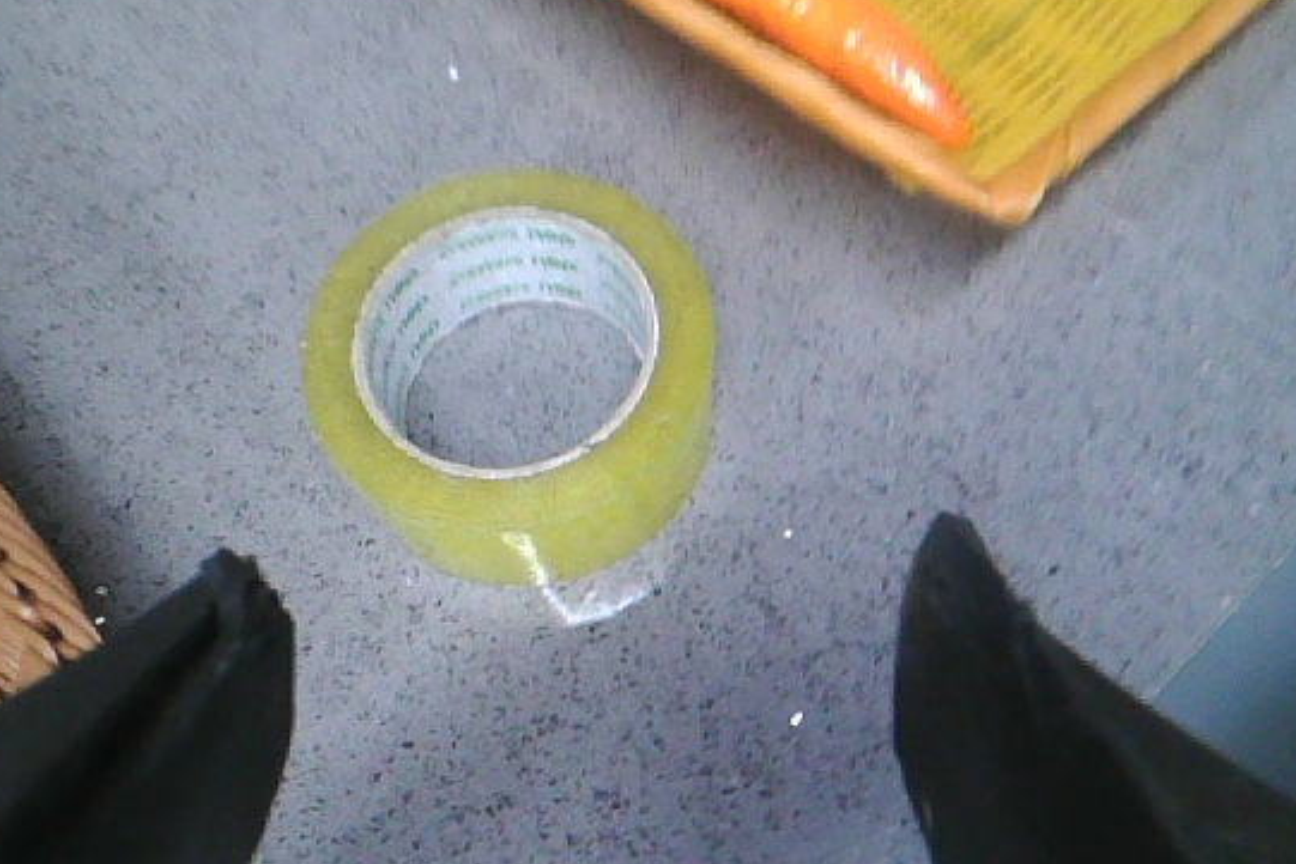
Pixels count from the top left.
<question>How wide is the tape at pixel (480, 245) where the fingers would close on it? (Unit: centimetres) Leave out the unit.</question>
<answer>10.7</answer>
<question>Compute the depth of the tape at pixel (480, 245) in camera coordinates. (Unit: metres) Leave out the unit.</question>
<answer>0.337</answer>
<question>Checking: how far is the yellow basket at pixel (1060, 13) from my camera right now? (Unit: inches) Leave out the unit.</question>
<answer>15.5</answer>
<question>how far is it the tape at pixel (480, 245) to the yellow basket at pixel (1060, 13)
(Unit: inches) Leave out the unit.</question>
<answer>8.4</answer>
